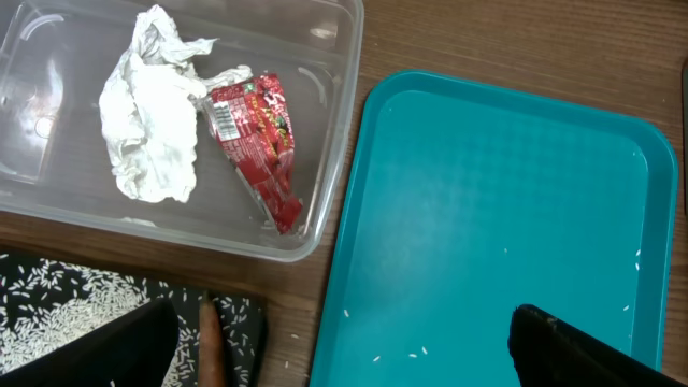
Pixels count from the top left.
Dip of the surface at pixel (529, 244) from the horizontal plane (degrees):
0
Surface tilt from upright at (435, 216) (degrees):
90
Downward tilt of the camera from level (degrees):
82
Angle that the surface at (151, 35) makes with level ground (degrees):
15
